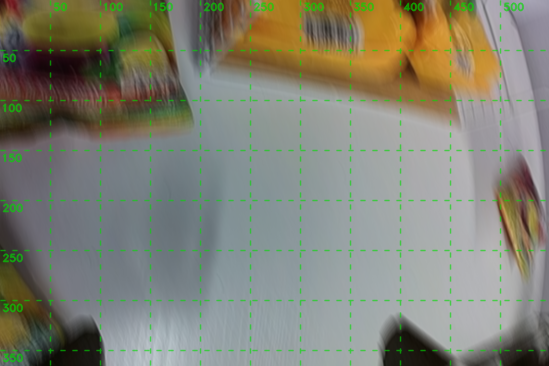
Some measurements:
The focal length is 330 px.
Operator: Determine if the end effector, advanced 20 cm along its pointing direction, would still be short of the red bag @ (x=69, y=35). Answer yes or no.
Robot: No.
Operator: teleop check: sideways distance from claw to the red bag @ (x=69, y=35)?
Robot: Left by 9 cm.
